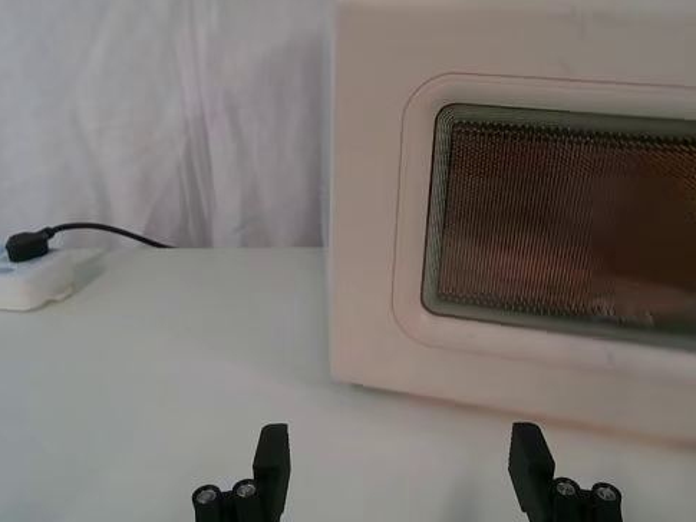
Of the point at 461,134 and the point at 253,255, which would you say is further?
the point at 253,255

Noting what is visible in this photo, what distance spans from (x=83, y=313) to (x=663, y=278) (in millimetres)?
447

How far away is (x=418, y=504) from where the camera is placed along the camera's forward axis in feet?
0.987

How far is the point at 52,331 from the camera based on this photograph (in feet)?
1.525

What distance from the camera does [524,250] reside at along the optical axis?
13.34 inches

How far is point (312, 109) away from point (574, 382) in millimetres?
422

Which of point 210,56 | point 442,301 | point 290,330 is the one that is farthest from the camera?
point 210,56

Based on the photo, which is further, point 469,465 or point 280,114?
point 280,114

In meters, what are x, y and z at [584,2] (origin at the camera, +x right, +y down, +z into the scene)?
(0.125, -0.137, 0.291)

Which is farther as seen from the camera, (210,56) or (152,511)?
(210,56)

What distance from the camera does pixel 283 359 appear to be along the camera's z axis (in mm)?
432

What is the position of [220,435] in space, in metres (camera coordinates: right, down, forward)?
(-0.078, 0.106, 0.352)

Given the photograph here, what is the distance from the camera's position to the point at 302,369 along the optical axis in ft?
1.377

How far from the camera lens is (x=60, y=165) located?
0.653 m

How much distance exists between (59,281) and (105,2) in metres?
0.299

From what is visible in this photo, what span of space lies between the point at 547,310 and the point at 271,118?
41.2cm

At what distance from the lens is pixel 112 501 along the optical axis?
11.93 inches

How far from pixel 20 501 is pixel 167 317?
0.202 metres

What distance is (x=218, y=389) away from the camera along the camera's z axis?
395 millimetres

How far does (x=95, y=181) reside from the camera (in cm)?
66.2

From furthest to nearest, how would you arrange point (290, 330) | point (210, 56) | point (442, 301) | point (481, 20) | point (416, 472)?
point (210, 56) → point (290, 330) → point (442, 301) → point (416, 472) → point (481, 20)

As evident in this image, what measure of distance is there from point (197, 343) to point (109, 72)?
347 mm

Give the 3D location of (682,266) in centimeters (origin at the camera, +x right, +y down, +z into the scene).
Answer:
(20.2, 0.3, 33.6)
